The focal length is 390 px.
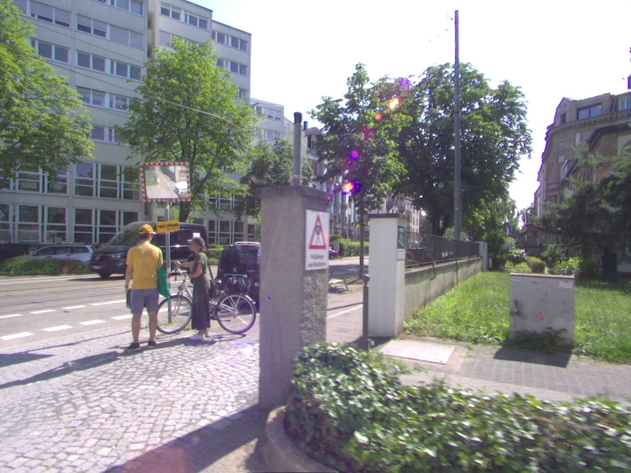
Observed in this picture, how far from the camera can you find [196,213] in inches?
1300

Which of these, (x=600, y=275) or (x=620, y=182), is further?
(x=600, y=275)

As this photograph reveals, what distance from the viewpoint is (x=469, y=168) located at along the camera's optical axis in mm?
27587

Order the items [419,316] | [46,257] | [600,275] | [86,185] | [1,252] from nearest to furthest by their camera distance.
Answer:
[419,316] < [600,275] < [46,257] < [1,252] < [86,185]

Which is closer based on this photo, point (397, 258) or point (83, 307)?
point (397, 258)

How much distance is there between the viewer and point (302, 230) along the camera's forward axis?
3.37 m

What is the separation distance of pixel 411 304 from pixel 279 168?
3248cm

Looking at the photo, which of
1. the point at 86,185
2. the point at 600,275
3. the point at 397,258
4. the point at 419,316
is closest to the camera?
the point at 397,258

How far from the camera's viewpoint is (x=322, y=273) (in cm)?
363

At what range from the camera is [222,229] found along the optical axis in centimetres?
4849

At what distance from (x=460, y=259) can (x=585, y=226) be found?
22.0ft

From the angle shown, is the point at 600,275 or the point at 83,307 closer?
the point at 83,307

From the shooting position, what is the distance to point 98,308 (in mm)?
9157

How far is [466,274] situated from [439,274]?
19.3ft

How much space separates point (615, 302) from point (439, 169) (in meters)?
20.5

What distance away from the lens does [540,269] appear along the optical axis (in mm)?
22955

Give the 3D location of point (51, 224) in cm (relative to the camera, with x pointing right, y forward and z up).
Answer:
(-2071, 2941, 94)

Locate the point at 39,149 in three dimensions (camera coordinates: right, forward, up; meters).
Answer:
(-13.06, 17.74, 3.93)

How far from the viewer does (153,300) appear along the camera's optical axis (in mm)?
5628

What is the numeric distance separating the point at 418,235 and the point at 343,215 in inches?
2472

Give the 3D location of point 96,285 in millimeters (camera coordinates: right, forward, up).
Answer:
(-7858, 13498, -1700)

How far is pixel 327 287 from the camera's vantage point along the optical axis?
374cm

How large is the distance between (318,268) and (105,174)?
38195 millimetres
